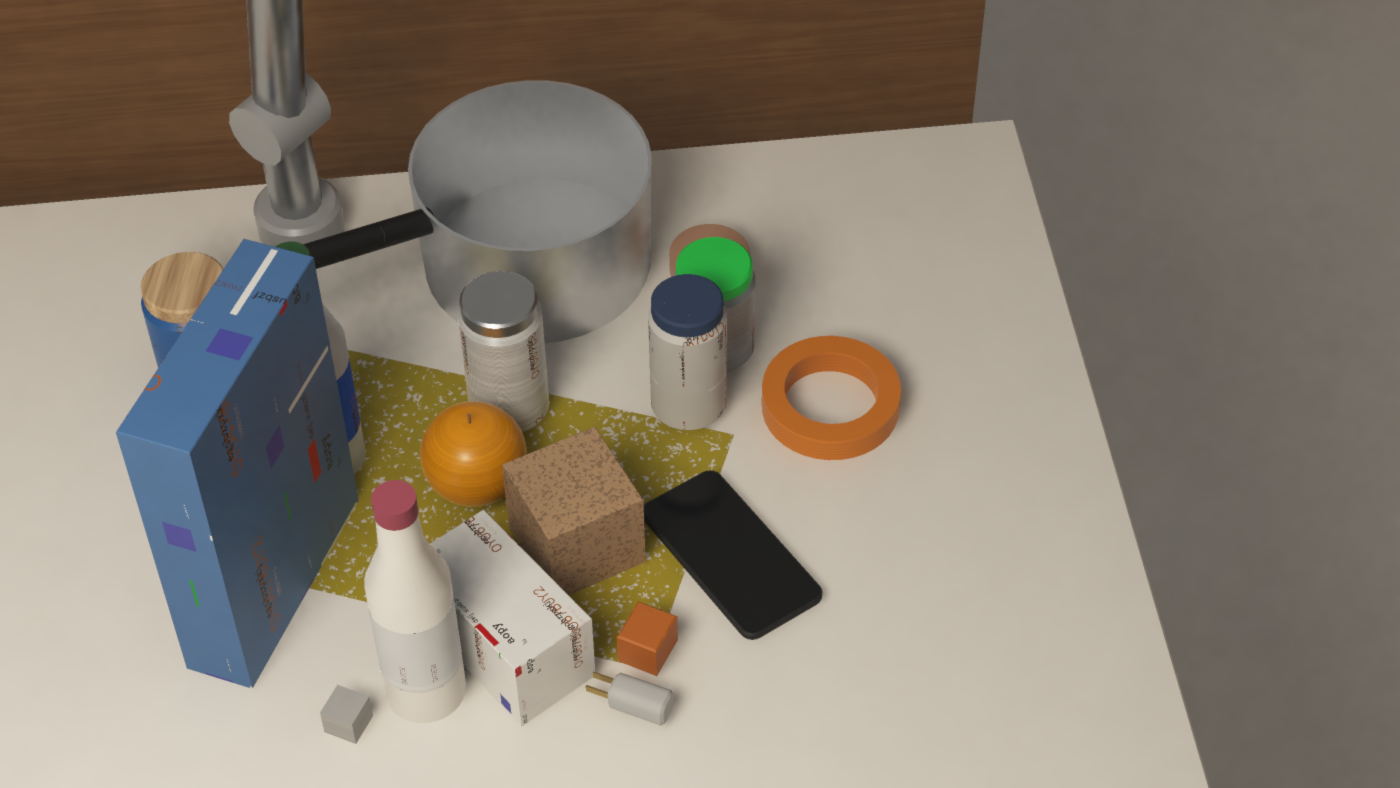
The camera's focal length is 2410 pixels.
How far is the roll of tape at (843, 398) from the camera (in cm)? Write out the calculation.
Actual span ≈ 11.0 cm
Edges: (762, 398), (899, 398)
Span in pixels = 899 - 762 = 137 px
Distance from the camera = focal length × actual span / span in pixels = 2410 × 11.0 / 137 = 193.5 cm
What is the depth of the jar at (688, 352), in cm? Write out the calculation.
Actual span ≈ 6.0 cm
Edges: (649, 352), (726, 352)
Span in pixels = 726 - 649 = 77 px
Distance from the camera = focal length × actual span / span in pixels = 2410 × 6.0 / 77 = 187.8 cm
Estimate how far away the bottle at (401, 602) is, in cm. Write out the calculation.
Actual span ≈ 5.8 cm
Edges: (369, 608), (452, 593)
Span in pixels = √((452 - 369)² + (608 - 593)²) = 84 px
Distance from the camera = focal length × actual span / span in pixels = 2410 × 5.8 / 84 = 166.4 cm
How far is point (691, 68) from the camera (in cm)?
232.4
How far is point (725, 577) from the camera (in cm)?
183.6
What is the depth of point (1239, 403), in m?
3.143
